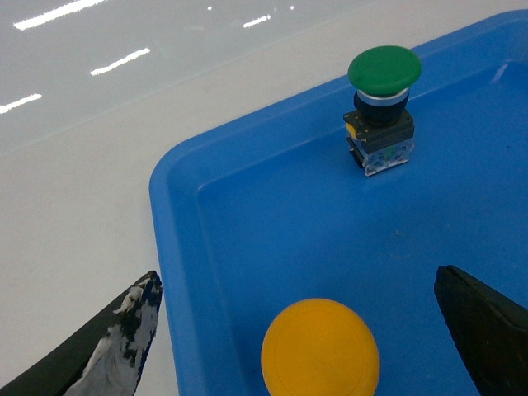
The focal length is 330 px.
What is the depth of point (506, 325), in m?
0.07
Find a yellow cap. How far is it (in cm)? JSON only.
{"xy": [319, 350], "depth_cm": 10.7}
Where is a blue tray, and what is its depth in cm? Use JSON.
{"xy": [270, 219], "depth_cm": 23.4}
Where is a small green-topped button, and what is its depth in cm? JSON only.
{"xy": [382, 70], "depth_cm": 17.9}
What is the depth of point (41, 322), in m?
0.23
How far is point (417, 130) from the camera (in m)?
0.25
